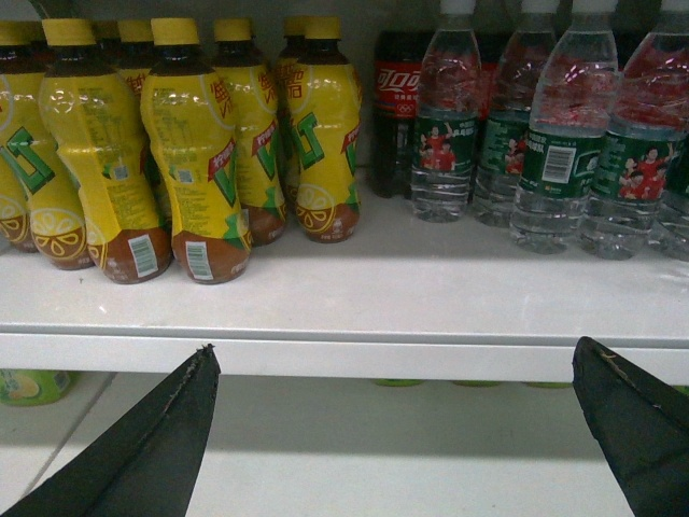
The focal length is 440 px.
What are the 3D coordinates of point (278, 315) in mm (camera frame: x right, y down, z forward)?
(-60, 37, 342)

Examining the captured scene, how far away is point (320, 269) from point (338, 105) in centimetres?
14.6

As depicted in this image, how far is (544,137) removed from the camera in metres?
0.38

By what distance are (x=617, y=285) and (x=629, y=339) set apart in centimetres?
7.4

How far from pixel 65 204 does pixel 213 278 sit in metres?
0.14

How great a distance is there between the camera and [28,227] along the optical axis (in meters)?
0.41

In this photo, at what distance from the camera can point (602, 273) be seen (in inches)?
15.57

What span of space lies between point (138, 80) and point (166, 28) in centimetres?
7.6

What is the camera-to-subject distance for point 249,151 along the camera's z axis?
0.38 m

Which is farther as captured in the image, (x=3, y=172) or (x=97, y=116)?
(x=3, y=172)

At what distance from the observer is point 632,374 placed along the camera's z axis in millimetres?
84

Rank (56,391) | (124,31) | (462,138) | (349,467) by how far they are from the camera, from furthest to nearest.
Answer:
1. (56,391)
2. (349,467)
3. (462,138)
4. (124,31)

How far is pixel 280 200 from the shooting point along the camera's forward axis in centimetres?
43.2

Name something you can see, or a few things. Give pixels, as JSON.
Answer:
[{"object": "water bottles", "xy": [561, 152]}]

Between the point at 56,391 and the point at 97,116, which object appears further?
the point at 56,391

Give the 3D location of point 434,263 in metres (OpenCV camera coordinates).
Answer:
(0.076, -0.004, 0.412)

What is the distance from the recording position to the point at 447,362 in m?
0.32

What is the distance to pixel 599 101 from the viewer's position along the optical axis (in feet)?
1.17
